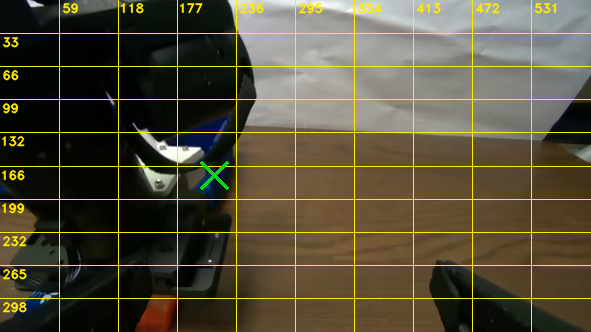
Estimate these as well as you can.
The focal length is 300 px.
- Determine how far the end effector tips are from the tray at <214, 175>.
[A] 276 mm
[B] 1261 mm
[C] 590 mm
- [A]
